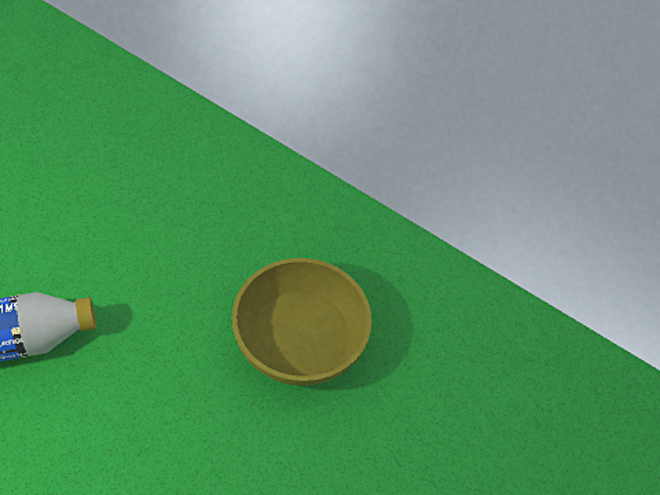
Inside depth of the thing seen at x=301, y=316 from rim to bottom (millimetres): 33
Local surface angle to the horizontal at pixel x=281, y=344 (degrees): 0
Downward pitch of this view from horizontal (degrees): 56
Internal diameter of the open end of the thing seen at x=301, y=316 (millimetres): 120
